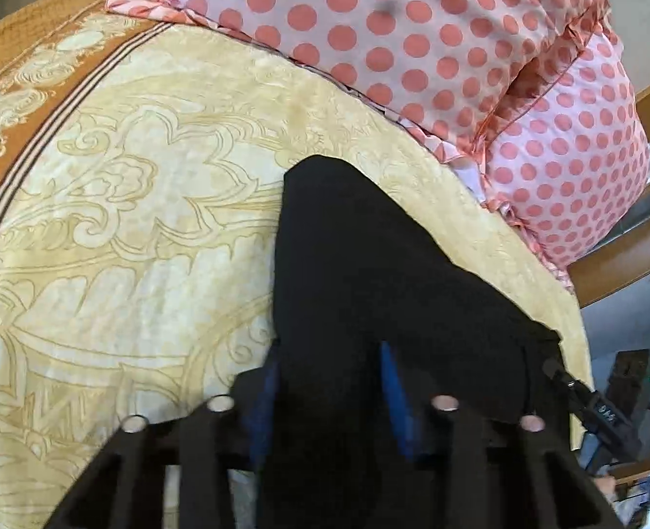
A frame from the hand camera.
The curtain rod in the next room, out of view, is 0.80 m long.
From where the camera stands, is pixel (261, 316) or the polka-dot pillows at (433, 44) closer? Pixel (261, 316) is in front.
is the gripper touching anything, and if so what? It looks to be in contact with a piece of black fabric.
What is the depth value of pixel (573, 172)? Somewhere near 330 millimetres.
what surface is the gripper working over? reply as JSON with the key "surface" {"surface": "bed"}
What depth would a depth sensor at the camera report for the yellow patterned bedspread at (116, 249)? That's 106 millimetres.
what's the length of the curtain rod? The curtain rod is 0.80 m long.
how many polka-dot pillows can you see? There are two polka-dot pillows.
